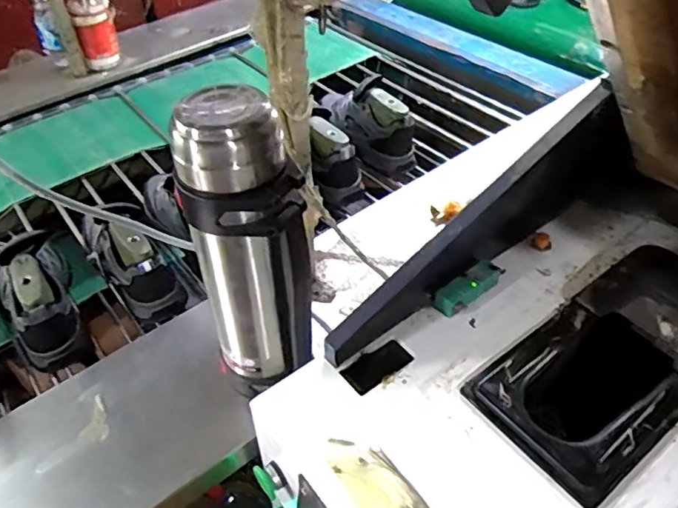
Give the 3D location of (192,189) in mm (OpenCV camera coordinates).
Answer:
(-133, -59, 489)

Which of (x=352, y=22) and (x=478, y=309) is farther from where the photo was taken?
(x=352, y=22)

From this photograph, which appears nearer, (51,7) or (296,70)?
(296,70)

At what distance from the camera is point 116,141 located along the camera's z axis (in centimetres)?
122.9

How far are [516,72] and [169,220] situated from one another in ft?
3.024

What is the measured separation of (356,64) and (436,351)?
103.4 cm

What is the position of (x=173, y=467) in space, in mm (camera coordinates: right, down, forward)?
(-198, 256, 645)

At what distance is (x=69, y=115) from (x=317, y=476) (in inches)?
40.34

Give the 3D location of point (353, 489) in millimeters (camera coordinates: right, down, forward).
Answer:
(12, 212, 493)

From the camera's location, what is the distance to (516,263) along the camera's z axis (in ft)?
2.258

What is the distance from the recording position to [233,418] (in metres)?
0.669

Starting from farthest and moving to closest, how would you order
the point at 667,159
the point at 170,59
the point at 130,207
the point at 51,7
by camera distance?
the point at 170,59 → the point at 51,7 → the point at 130,207 → the point at 667,159

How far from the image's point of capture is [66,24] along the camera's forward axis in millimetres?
1222

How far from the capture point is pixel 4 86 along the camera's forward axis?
1115 mm

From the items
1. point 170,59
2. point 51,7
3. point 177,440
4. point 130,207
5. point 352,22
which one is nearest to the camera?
point 177,440

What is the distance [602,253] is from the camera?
0.702m

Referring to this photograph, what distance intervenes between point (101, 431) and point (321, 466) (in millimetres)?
327

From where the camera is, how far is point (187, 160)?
48.8 centimetres

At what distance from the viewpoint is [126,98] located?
1257mm

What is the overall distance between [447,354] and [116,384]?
439mm

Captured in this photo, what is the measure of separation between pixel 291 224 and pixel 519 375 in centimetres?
27.4

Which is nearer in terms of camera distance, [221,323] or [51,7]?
[221,323]

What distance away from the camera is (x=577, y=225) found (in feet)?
2.425
